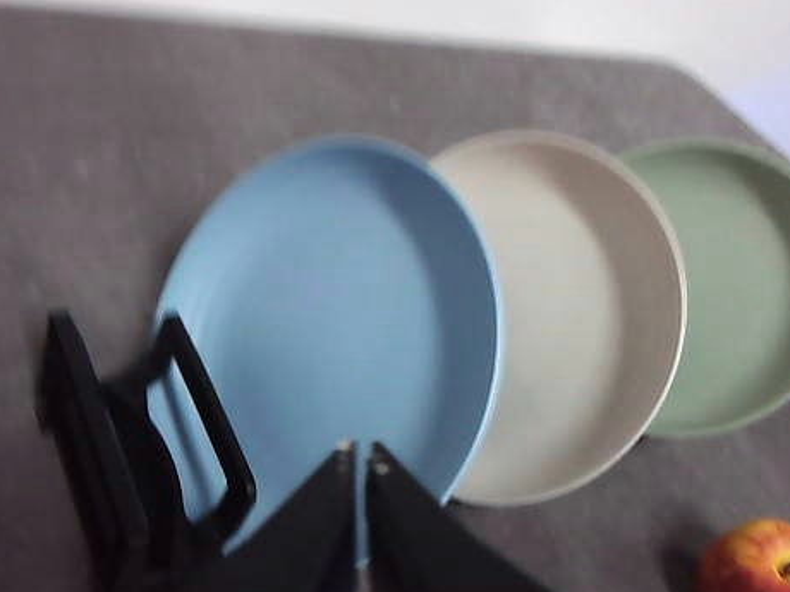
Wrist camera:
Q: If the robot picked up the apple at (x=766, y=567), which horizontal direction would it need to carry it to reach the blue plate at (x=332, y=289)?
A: Left
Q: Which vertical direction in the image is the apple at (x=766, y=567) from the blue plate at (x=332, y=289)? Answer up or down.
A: Down
